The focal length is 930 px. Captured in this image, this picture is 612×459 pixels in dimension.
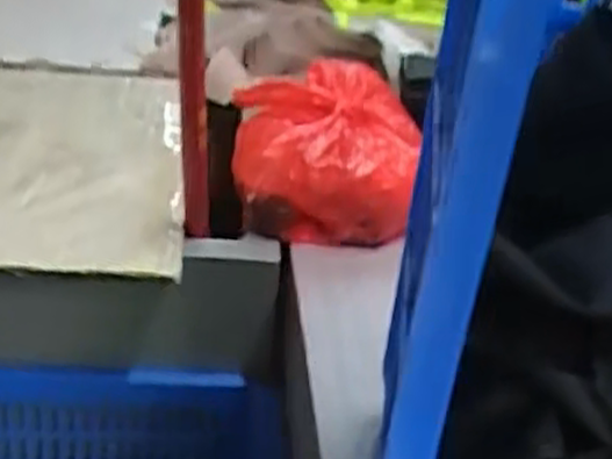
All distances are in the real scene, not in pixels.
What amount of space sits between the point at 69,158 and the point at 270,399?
0.305 meters

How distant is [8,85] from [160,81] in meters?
0.168

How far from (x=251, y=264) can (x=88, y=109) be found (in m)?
0.299

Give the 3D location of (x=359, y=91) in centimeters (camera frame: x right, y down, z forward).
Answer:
(5.5, -14.2, 97.0)

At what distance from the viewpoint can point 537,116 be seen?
1.721ft

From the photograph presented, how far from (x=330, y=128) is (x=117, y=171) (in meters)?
0.216

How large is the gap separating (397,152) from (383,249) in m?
0.090

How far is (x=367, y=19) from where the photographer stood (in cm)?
125.1

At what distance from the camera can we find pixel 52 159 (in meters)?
0.918

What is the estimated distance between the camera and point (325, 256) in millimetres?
863

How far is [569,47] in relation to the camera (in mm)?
500

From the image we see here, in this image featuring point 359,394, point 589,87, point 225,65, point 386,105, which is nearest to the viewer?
point 589,87

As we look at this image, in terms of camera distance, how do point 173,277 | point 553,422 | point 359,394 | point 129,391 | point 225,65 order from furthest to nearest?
point 225,65, point 129,391, point 173,277, point 359,394, point 553,422

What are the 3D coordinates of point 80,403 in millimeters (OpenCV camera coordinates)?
(-213, 165, 872)

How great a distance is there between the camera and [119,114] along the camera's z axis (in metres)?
1.014

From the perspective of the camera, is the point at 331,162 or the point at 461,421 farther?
the point at 331,162

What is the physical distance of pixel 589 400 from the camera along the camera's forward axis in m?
0.365

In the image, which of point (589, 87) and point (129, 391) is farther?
point (129, 391)

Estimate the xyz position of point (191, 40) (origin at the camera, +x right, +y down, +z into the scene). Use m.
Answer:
(-0.089, -0.146, 0.732)

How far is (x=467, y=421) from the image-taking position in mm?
398

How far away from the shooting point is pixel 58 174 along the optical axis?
88.4 cm

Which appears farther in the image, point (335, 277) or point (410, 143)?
point (410, 143)

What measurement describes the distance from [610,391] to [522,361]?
0.119 feet
